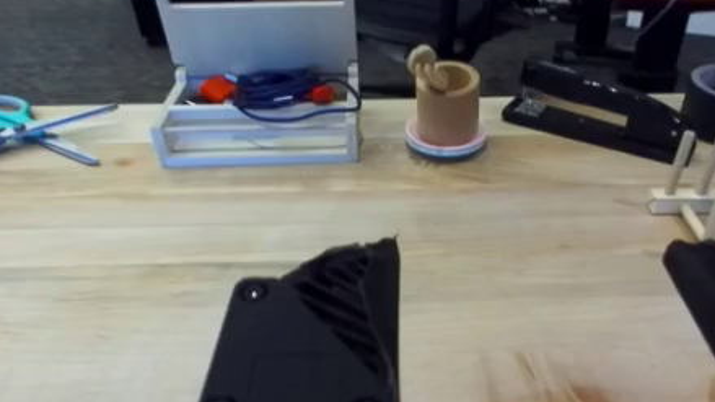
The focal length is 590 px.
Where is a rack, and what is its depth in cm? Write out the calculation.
Pixel: (238, 38)
Opposite edges: (176, 67), (356, 63)
Span in pixels = sqrt((356 - 176)**2 + (67 - 63)**2) = 180 px
Actual span ~ 18.6 cm
Distance from the camera = focal length * actual span / span in pixels = 590 * 18.6 / 180 = 61.0 cm
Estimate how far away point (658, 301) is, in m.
0.406
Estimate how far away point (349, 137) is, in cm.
54.1
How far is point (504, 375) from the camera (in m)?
0.359
